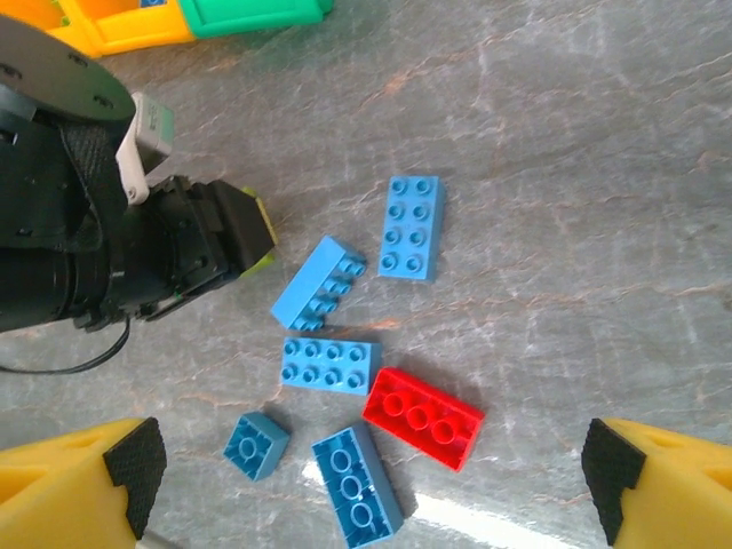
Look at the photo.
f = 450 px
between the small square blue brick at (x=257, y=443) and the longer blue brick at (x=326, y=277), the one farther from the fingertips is the small square blue brick.
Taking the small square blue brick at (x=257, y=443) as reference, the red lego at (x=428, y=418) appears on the right side in the photo.
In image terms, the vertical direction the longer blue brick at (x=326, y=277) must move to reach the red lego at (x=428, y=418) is down.
